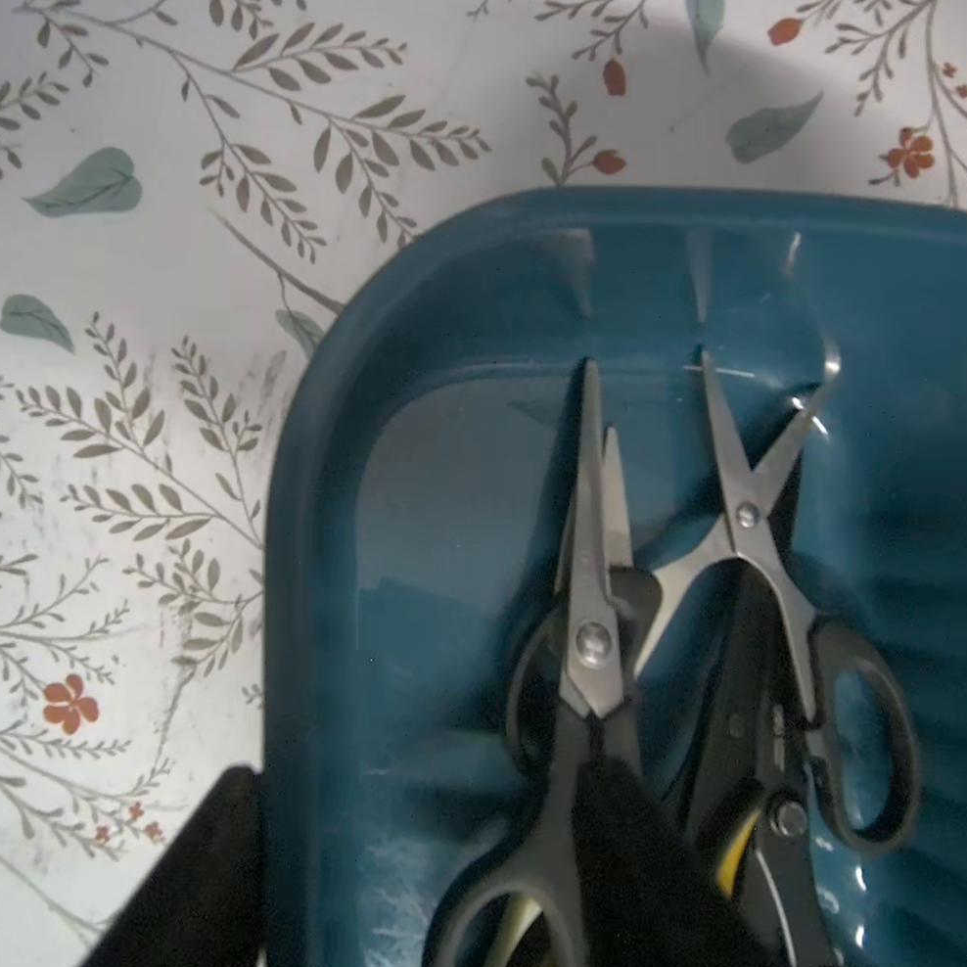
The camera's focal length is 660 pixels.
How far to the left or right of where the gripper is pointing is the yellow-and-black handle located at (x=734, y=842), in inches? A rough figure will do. 3in to the right
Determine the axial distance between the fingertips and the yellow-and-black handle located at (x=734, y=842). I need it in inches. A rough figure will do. 1in
